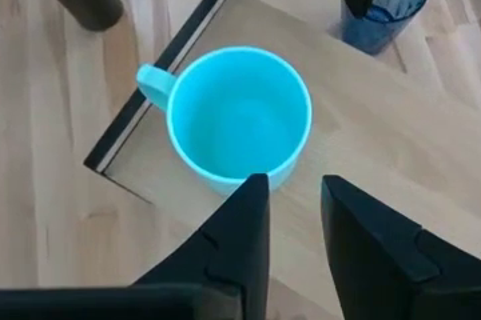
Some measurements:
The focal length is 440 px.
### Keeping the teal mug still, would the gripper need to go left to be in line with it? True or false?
True.

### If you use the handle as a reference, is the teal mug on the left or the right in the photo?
Right.

